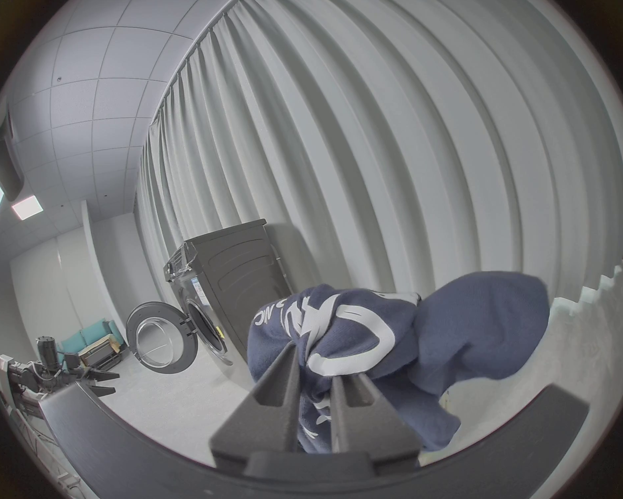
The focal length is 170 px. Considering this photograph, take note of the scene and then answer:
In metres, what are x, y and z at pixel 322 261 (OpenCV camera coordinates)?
(0.057, 0.062, 0.856)

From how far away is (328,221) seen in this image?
2.770 feet

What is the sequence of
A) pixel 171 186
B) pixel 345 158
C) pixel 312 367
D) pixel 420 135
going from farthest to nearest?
1. pixel 171 186
2. pixel 345 158
3. pixel 420 135
4. pixel 312 367

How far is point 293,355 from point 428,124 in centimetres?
75.4

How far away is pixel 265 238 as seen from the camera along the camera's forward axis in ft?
2.773

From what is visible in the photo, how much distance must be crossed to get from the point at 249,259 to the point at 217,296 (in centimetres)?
21.9

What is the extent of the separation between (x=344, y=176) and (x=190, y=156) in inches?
53.61

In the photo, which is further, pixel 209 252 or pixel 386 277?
pixel 386 277

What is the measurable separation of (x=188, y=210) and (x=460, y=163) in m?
1.854

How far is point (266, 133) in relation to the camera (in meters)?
0.775

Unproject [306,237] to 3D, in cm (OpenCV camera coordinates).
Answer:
(-2.7, -6.2, 85.2)

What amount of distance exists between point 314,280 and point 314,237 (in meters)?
0.259

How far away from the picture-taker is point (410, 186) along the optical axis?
1.925 feet

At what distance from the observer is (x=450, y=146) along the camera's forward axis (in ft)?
1.464

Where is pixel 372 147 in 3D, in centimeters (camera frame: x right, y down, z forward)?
(23.3, -39.1, 57.9)

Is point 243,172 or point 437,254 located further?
point 243,172

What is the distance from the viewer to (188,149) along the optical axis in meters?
1.162

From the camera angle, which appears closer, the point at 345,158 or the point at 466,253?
the point at 466,253

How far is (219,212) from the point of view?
1.163m

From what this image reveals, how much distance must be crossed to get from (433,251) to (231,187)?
1175mm

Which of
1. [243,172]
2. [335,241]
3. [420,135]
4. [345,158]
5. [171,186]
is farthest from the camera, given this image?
[171,186]

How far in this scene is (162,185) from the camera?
1.499 meters

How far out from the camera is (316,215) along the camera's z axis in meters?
0.832
